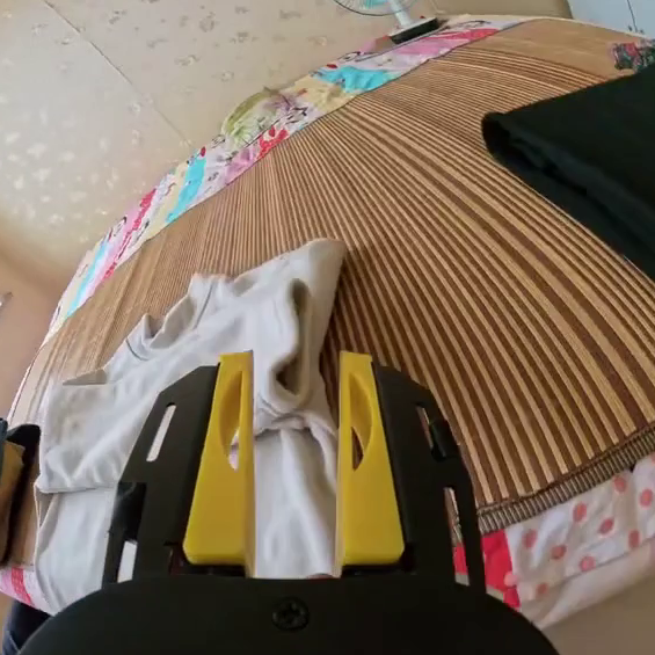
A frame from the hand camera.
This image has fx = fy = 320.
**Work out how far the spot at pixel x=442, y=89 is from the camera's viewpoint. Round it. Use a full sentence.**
The camera sees the spot at pixel x=442, y=89 at a depth of 50 cm.

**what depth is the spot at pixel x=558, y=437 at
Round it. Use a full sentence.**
In camera coordinates, the spot at pixel x=558, y=437 has a depth of 14 cm.

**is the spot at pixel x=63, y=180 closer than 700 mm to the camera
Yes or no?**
no

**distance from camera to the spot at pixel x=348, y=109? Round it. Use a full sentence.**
The spot at pixel x=348, y=109 has a depth from the camera of 66 cm.

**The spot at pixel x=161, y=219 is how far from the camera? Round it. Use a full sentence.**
The depth of the spot at pixel x=161, y=219 is 92 cm.

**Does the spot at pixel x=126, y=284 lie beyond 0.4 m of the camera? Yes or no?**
yes

